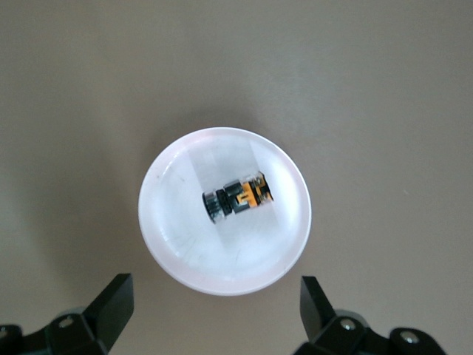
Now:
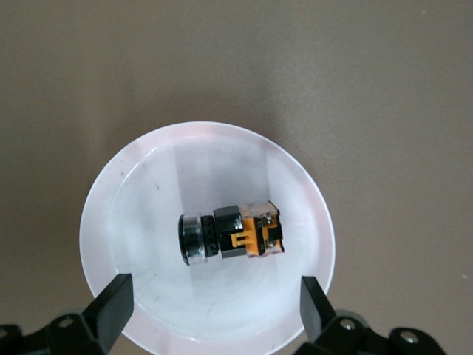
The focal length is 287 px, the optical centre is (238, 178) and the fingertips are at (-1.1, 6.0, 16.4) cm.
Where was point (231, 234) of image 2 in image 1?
[236, 195]
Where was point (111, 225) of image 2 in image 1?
[158, 213]
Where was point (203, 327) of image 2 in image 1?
[236, 269]
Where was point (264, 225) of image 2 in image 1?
[256, 185]
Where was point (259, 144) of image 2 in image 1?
[243, 136]
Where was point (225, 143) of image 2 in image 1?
[221, 140]
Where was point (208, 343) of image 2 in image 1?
[241, 279]
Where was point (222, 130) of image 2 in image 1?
[217, 132]
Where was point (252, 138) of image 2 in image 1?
[238, 133]
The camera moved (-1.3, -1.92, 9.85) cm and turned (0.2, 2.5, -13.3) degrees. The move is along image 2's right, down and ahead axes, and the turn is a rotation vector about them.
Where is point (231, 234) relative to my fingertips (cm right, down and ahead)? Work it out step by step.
Same point in image 1: (236, 195)
Lens distortion: small
With the camera's turn undone = (236, 195) rotated by (-0.2, -2.5, 13.3) degrees = (220, 194)
Parallax in y = 194 - 234 = -40 px
Pixels from centre = 194 - 178 = 16 px
Depth = (focal length * move down - pixels from centre * move ahead) / parallax = (287 * (-1.92) - 16 * 9.85) / (-40) = (-551.04 - 157.6) / (-40) = -708.64 / (-40) = 17.7 cm
Right of the camera = (x - centre x) * depth / focal length = (231 - 238) * 17.7 / 287 = -0.4 cm
Down from the camera = (y - centre y) * depth / focal length = (234 - 178) * 17.7 / 287 = 3.5 cm
Offset = (right, down, depth) - fingertips = (-0.4, 3.5, 17.7) - (-1.1, 6.0, 16.4) = (0.7, -2.5, 1.3) cm
Between the fingers? no
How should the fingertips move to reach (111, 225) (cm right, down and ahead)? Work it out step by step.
Same point in image 1: (158, 213)
Lens distortion: small
With the camera's turn undone = (158, 213) rotated by (-0.2, -2.5, 13.3) degrees = (138, 193)
Parallax in y = 193 - 225 = -32 px
Pixels from centre = 193 - 178 = 15 px
Depth = (focal length * move down - pixels from centre * move ahead) / parallax = (287 * (-1.92) - 15 * 9.85) / (-32) = (-551.04 - 147.75) / (-32) = -698.79 / (-32) = 21.8 cm
Right of the camera = (x - centre x) * depth / focal length = (111 - 238) * 21.8 / 287 = -9.6 cm
Down from the camera = (y - centre y) * depth / focal length = (225 - 178) * 21.8 / 287 = 3.6 cm
Offset = (right, down, depth) - fingertips = (-9.6, 3.6, 21.8) - (-1.1, 6.0, 16.4) = (-8.5, -2.4, 5.4) cm
Between the fingers? no
